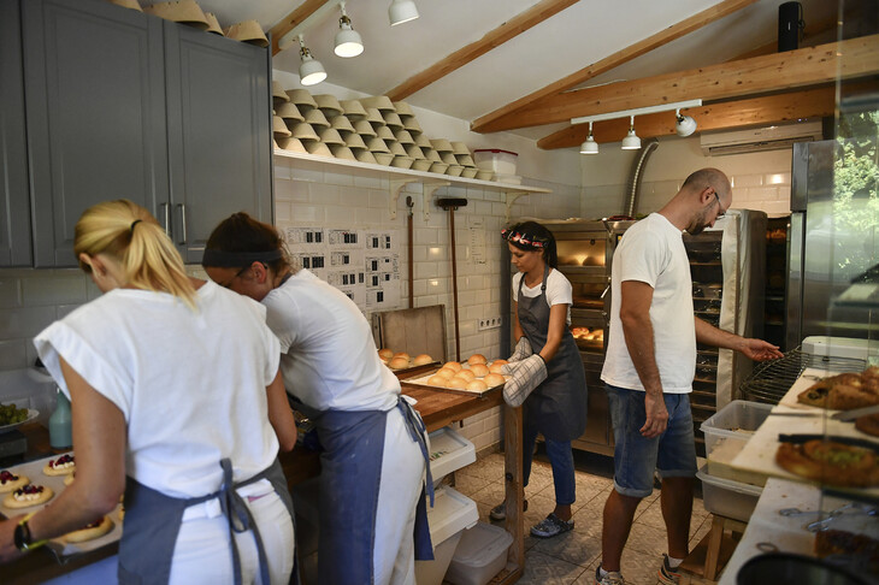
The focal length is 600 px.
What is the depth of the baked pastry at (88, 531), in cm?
158.3
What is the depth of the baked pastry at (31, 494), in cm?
172.0
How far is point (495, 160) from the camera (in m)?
4.512
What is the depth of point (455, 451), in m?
2.797
